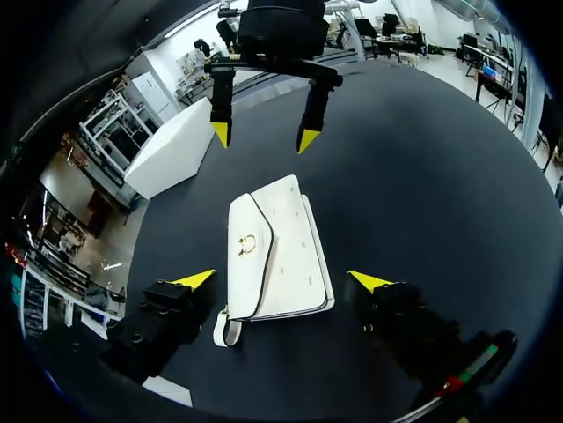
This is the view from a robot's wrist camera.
The spot at (137, 146) is at a depth of 2.707 m.
From the viewpoint of this photo, the spot at (293, 278) is 0.205 m away.
The spot at (270, 322) has a depth from the camera of 0.233 m.
